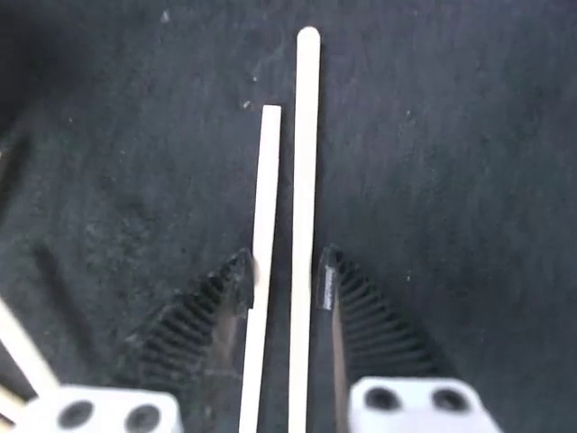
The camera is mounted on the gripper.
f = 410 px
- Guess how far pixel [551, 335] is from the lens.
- About 13.5 centimetres.
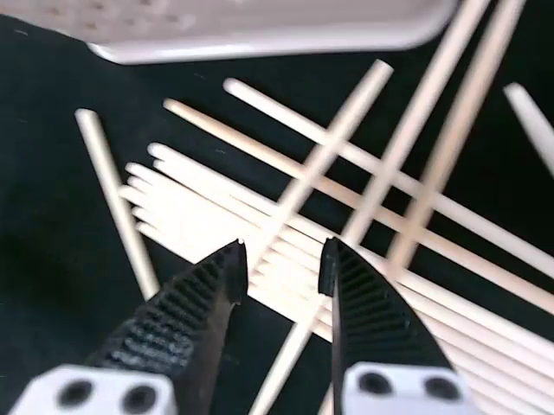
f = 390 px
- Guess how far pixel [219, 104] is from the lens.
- About 15.6 centimetres.
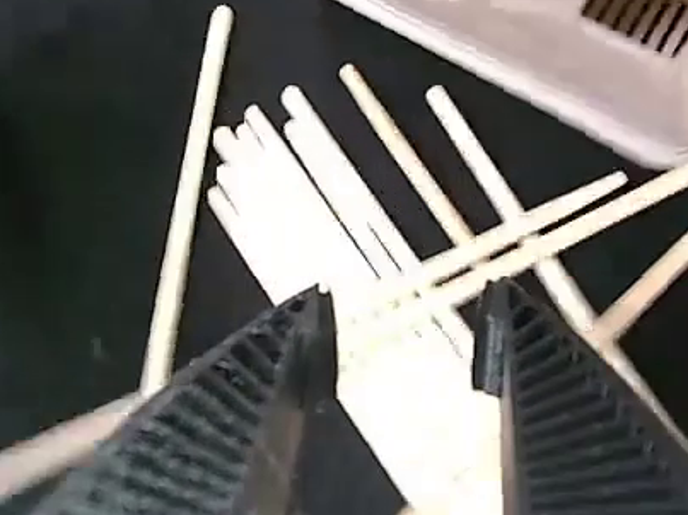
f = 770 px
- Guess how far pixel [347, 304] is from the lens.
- About 21.7 centimetres.
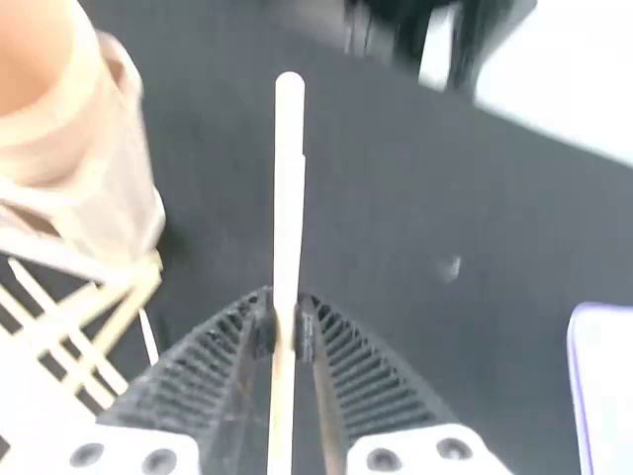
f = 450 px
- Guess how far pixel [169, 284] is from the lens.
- About 32.9 centimetres.
